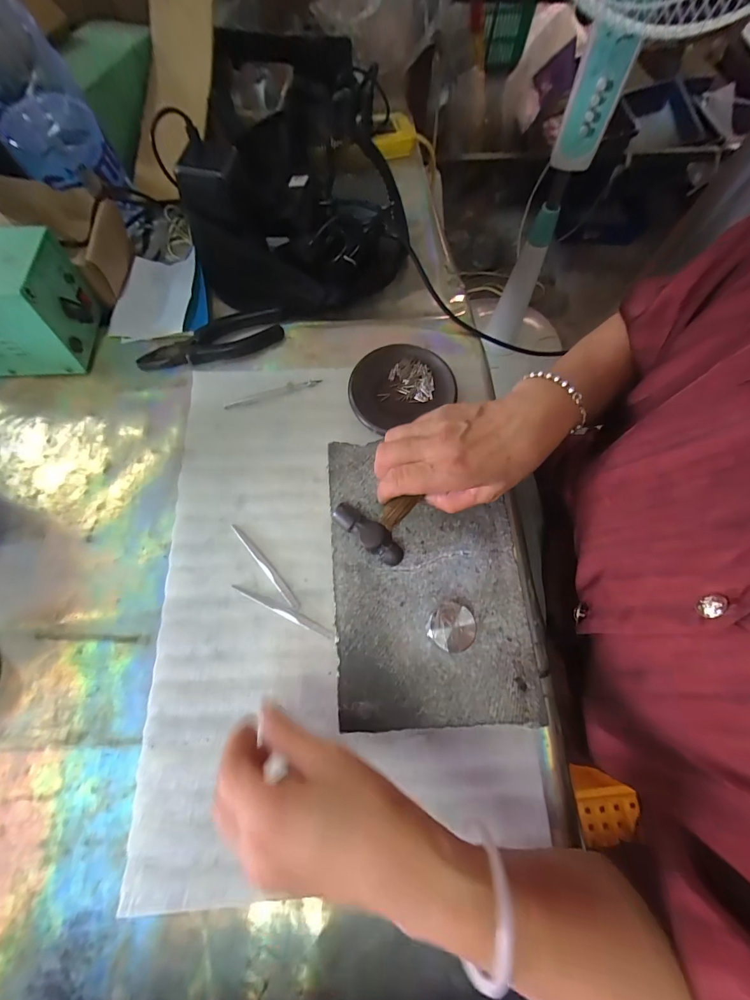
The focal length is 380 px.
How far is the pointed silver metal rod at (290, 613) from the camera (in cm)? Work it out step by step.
Edge pixels: (234, 586), (335, 640)
Real span parallel to the image plane ~ 10.4 cm
Span in the image = sqrt((335 - 234)**2 + (640 - 586)**2) = 115 px
Distance from the camera = focal length * real span / span in the image = 380 * 10.4 / 115 = 34.4 cm
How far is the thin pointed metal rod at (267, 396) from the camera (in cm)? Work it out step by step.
Edge pixels: (224, 409), (321, 379)
Real span parallel to the image plane ~ 11.1 cm
Span in the image = sqrt((321 - 224)**2 + (409 - 379)**2) = 102 px
Distance from the camera = focal length * real span / span in the image = 380 * 11.1 / 102 = 41.4 cm
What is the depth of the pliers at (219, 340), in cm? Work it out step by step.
Edge pixels: (137, 365), (281, 323)
Real span parallel to the image plane ~ 17.0 cm
Span in the image = sqrt((281 - 137)**2 + (365 - 323)**2) = 150 px
Distance from the camera = focal length * real span / span in the image = 380 * 17.0 / 150 = 43.1 cm
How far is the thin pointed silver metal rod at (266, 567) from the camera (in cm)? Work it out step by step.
Edge pixels: (234, 524), (298, 609)
Real span parallel to the image plane ~ 10.0 cm
Span in the image = sqrt((298 - 234)**2 + (609 - 524)**2) = 106 px
Distance from the camera = focal length * real span / span in the image = 380 * 10.0 / 106 = 35.8 cm
